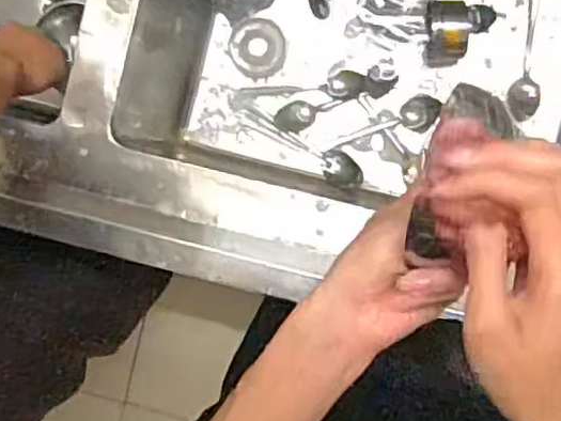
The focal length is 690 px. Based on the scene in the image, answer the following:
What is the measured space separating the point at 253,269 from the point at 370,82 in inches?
14.27

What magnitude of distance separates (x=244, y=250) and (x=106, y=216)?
0.477ft

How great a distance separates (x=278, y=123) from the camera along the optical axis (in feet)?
3.030

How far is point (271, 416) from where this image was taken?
41.5 centimetres

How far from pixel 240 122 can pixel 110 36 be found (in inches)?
11.60

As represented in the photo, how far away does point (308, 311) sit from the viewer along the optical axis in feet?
1.356

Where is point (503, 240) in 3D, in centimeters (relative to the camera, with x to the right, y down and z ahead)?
(10.6, 1.4, 32.5)

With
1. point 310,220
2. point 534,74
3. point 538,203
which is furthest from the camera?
point 534,74

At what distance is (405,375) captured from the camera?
1.553 feet

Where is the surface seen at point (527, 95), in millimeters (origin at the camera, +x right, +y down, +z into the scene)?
(326, -152, 891)

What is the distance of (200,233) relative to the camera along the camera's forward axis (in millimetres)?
693

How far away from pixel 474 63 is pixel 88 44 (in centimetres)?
50.0

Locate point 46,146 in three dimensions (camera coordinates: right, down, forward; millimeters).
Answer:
(-230, -63, 691)

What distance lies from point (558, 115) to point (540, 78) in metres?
0.056

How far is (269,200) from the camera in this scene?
0.684 meters

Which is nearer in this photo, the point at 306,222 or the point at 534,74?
the point at 306,222

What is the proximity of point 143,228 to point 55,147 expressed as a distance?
0.384 feet

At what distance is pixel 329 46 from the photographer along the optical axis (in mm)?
929

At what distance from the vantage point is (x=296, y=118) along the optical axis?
3.018 ft

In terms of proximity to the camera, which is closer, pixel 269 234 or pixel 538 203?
pixel 538 203

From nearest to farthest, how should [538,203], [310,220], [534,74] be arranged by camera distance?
[538,203], [310,220], [534,74]

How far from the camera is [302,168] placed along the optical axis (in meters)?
0.952
